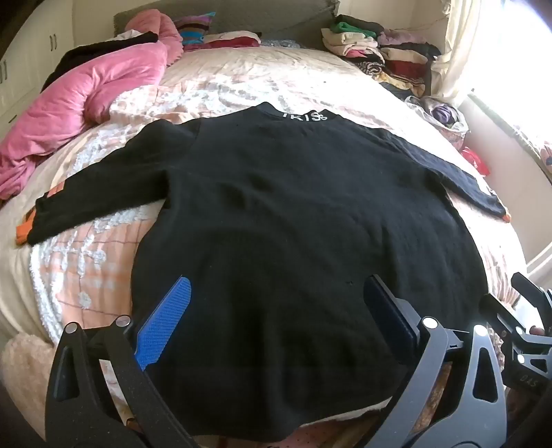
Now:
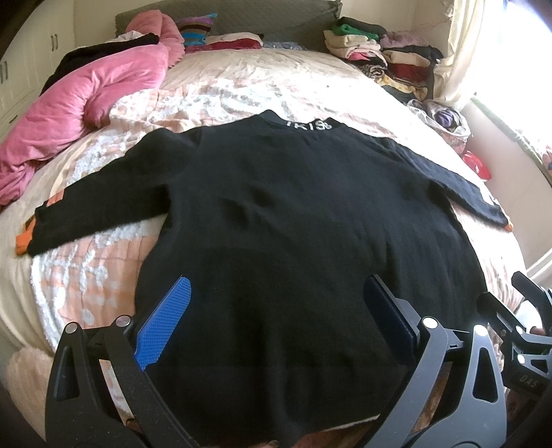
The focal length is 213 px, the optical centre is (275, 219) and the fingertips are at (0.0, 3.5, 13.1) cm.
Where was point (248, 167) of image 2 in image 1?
[245, 155]
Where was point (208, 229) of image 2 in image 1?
[206, 211]
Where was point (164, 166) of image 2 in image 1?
[163, 155]
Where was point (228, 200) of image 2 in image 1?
[226, 185]
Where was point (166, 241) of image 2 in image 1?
[164, 223]
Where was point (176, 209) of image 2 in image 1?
[174, 193]
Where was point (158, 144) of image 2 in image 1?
[158, 134]
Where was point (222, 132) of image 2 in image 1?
[220, 123]
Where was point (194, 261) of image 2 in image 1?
[191, 241]
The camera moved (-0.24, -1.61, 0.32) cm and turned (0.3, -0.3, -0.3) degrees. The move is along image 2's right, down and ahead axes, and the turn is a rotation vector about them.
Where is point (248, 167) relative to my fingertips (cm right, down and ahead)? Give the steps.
Match in image 1: (245, 155)
Lens distortion: too large to triangulate
Estimated depth ≈ 26.7 cm
Right of the camera ≈ -3.5 cm
Down from the camera ≈ -6.8 cm
From the fingertips = (right, down, depth) - fingertips = (-3.5, -6.8, 26.7) - (0.0, 3.5, 13.1) = (-3.5, -10.3, 13.6) cm
Between the fingers? no
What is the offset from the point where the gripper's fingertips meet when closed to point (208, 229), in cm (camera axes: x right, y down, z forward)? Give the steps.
Match in image 1: (206, 211)
Lens distortion: small
Corrected for the turn = (206, 211) rotated by (-0.3, 0.3, 0.3) degrees = (207, 212)
Disparity in y = 212 - 229 = -17 px
Pixels from centre = 212 - 219 = -7 px
Depth = (focal length · move down - pixels from centre · move ahead) / disparity = (213 · (-1.61) - (-7) · 0.32) / (-17) = (-342.93 - (-2.24)) / (-17) = -340.69 / (-17) = 20.0 cm
Right of the camera ≈ -6.5 cm
Down from the camera ≈ 0.9 cm
From the fingertips = (right, down, depth) - fingertips = (-6.5, 0.9, 20.0) - (0.0, 3.5, 13.1) = (-6.5, -2.6, 6.9) cm
Between the fingers? no
